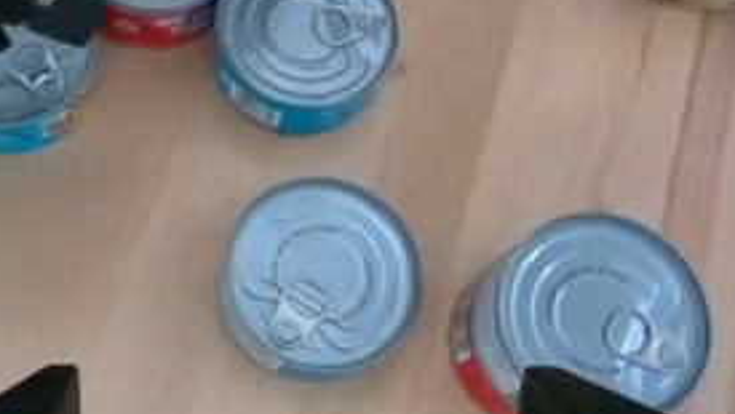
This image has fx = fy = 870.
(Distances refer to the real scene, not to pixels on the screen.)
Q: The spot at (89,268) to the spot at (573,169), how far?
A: roughly 0.241 metres
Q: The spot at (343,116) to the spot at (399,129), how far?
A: roughly 0.033 metres
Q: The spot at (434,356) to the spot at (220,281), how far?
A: roughly 0.104 metres
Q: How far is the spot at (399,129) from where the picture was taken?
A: About 0.439 metres.
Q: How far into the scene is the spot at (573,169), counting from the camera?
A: Somewhere near 0.455 metres.
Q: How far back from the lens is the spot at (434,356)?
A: Estimated at 0.403 metres.
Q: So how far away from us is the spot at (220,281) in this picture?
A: I'd estimate 0.372 metres.
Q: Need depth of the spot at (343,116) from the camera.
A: 0.420 metres or so.
